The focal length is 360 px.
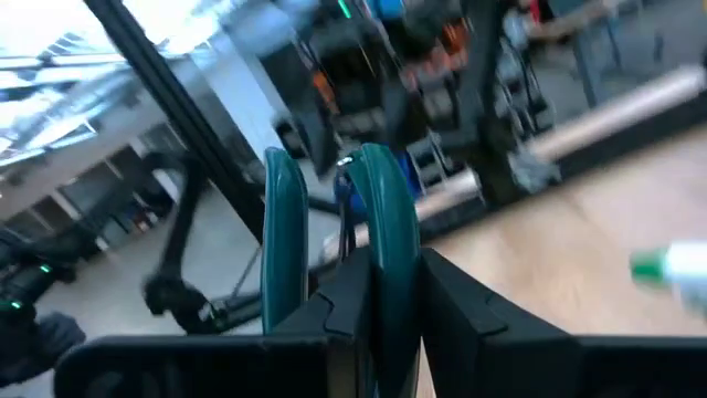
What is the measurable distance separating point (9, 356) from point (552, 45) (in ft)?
14.31

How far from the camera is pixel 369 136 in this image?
0.34 metres

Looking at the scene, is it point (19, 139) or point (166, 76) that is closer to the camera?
point (166, 76)

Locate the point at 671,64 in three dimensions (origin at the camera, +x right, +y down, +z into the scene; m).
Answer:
(2.132, -0.919, 2.378)

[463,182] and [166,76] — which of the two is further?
[463,182]

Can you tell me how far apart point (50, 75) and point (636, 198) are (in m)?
4.90

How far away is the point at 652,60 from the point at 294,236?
11.196ft

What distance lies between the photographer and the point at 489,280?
0.44 metres

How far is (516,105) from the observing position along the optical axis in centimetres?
201.6

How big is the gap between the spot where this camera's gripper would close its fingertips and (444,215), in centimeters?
49.1

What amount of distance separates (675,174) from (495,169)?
0.21 m

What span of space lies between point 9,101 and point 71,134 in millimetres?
601

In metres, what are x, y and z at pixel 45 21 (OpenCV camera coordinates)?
(-3.004, -1.742, 3.427)

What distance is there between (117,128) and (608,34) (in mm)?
4837

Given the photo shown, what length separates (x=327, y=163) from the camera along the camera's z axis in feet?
1.06

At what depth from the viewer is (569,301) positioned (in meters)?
0.36

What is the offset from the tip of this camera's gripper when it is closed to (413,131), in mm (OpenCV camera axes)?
(42, -82, 213)

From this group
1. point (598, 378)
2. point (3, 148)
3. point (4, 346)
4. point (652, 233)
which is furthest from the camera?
point (3, 148)

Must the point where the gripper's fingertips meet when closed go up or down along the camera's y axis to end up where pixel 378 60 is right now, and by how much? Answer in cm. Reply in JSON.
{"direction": "up", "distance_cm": 14.7}

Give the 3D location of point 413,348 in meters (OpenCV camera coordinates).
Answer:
(0.014, 0.036, 0.087)

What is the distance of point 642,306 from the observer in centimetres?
31.6

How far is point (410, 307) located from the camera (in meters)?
0.09

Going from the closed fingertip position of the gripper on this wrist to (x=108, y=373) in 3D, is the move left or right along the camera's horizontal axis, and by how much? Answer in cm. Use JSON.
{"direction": "left", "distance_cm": 3.5}

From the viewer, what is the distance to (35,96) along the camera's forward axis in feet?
12.06

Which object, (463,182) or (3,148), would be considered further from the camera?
(3,148)

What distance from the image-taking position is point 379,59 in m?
0.32

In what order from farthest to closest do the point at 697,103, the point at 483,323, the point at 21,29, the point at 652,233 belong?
the point at 21,29 > the point at 697,103 > the point at 652,233 > the point at 483,323
